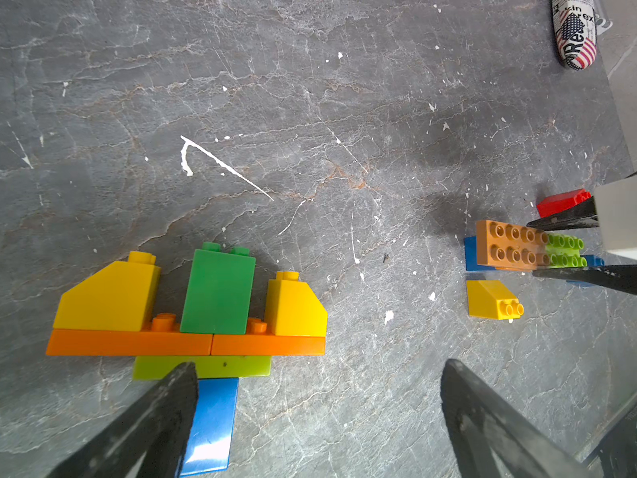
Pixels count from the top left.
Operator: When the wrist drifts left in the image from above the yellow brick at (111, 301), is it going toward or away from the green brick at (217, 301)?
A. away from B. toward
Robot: A
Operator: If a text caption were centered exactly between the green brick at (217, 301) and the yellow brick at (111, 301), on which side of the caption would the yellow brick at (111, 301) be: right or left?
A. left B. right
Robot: A
